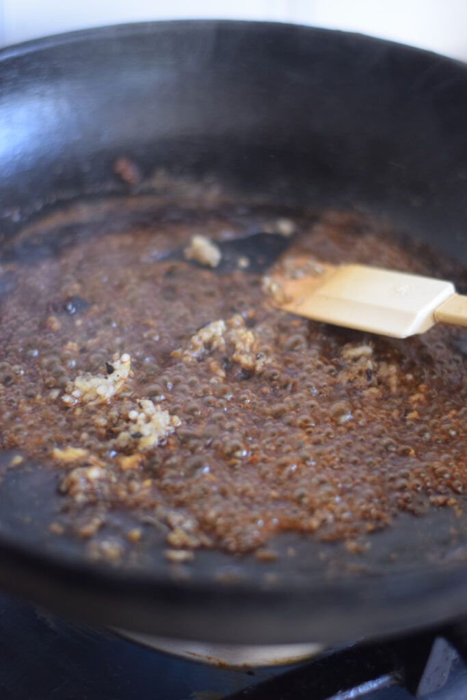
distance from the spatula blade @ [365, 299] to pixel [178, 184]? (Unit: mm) 133
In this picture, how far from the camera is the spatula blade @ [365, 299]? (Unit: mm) 406
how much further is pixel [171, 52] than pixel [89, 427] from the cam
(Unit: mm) 90
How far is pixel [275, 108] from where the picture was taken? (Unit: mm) 476
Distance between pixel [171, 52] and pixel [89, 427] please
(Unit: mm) 194
